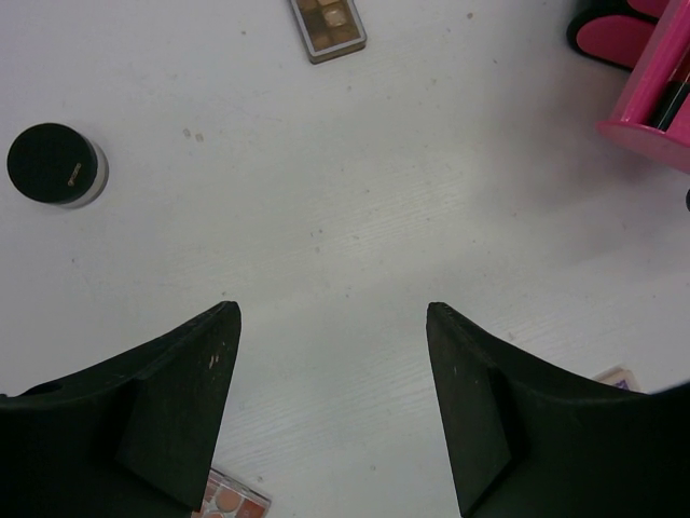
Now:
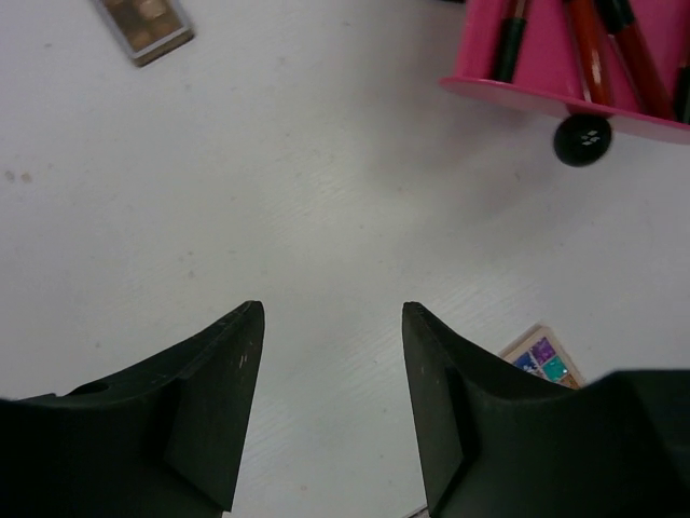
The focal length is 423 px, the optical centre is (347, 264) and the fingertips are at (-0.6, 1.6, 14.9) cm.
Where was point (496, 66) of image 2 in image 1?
[653, 120]
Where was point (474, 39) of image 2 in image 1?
[641, 94]
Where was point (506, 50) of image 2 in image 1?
[666, 108]
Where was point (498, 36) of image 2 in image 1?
[660, 95]
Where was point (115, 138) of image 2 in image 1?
[280, 119]
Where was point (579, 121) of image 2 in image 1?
out of view
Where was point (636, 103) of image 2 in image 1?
out of view
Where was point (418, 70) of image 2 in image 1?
[554, 114]
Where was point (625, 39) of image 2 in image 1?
out of view
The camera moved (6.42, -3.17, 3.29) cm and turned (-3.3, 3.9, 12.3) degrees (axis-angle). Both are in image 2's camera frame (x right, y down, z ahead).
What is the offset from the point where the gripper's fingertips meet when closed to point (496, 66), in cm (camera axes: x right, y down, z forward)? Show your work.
In image 1: (653, 120)
Lens distortion: small
Without the rotation = (653, 120) rotated by (3.3, -3.9, -12.3) degrees = (579, 41)
Parallax in x = 579 - 496 = 83 px
Pixels from centre = 579 - 347 = 232 px
Depth = (focal length * move right - pixels from centre * move ahead) / parallax = (423 * 6.42 - 232 * 3.29) / 83 = (2715.66 - 763.28) / 83 = 1952.38 / 83 = 23.5 cm
Right of the camera ≈ 8.4 cm
Down from the camera ≈ -11.2 cm
Offset = (right, down, depth) - fingertips = (8.4, -11.2, 23.5) - (-0.6, 1.6, 14.9) = (9.0, -12.8, 8.6) cm
Would the fingertips close on that exact spot? no
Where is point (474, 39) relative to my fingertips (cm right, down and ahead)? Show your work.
In image 1: (641, 94)
Lens distortion: small
Without the rotation = (641, 94) rotated by (3.3, -3.9, -12.3) degrees = (564, 17)
Parallax in x = 564 - 474 = 90 px
Pixels from centre = 564 - 347 = 217 px
Depth = (focal length * move right - pixels from centre * move ahead) / parallax = (423 * 6.42 - 217 * 3.29) / 90 = (2715.66 - 713.93) / 90 = 2001.73 / 90 = 22.2 cm
Right of the camera ≈ 6.8 cm
Down from the camera ≈ -11.9 cm
Offset = (right, down, depth) - fingertips = (6.8, -11.9, 22.2) - (-0.6, 1.6, 14.9) = (7.4, -13.5, 7.3) cm
Would the fingertips close on that exact spot? no
